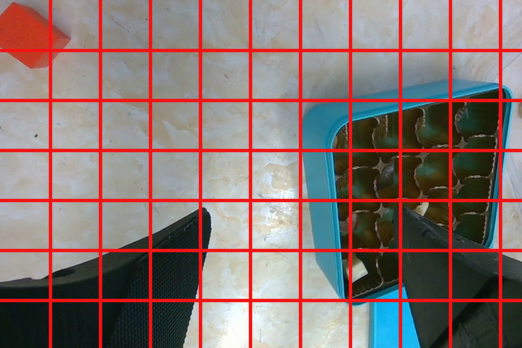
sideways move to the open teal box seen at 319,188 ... right 1.5 centimetres
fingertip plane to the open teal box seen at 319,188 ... 8.1 centimetres
